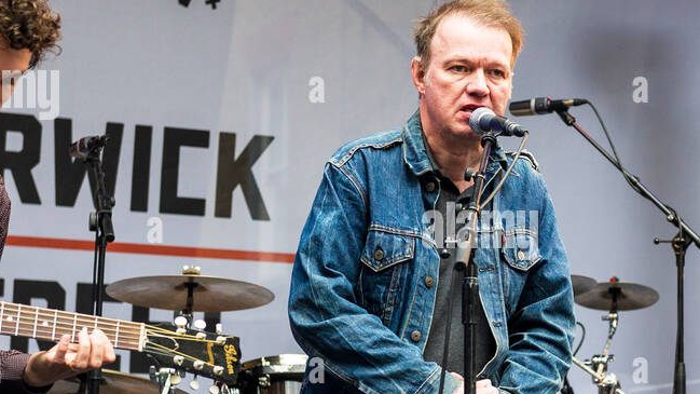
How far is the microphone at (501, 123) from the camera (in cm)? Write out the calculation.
Opposite edges: (468, 124), (527, 129)
Real size parallel to the image plane ≈ 13.4 cm
Apparent size = √((527 - 468)² + (129 - 124)²) = 59 px
Focal length ≈ 1430 px
Depth = focal length · real size / apparent size = 1430 · 13.4 / 59 = 324.8 cm
